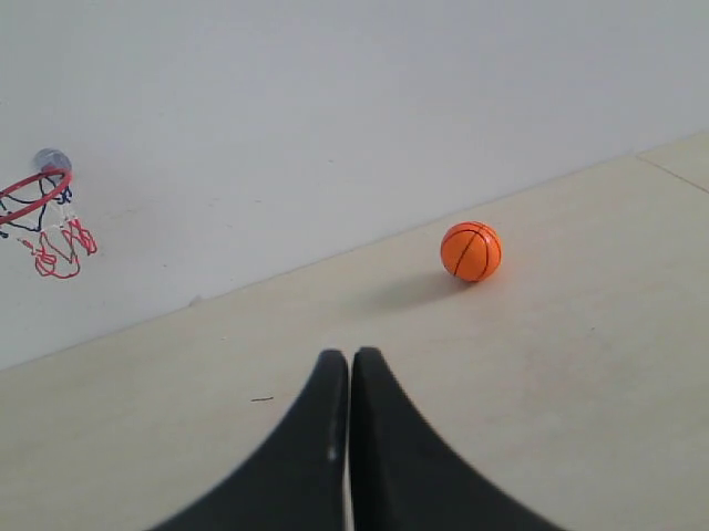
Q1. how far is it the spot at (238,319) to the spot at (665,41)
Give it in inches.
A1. ~23.2 inches

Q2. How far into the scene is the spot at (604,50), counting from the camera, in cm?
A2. ~62.5 centimetres

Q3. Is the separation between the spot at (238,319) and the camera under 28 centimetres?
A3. no

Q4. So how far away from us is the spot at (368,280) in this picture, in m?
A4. ~0.633 metres

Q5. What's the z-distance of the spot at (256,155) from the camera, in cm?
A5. ~64.5 centimetres

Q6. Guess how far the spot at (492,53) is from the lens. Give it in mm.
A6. ~614 millimetres

